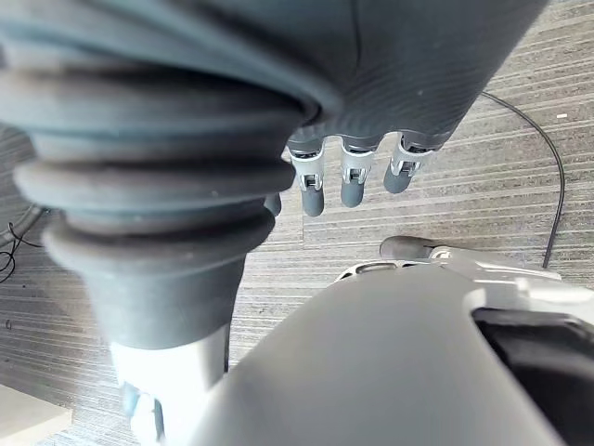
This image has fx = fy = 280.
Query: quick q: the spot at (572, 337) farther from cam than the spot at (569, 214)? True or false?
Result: false
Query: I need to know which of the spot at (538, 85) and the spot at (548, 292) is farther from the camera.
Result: the spot at (538, 85)
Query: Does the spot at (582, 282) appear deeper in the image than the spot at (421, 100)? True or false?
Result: true
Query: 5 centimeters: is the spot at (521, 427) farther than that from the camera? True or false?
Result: true
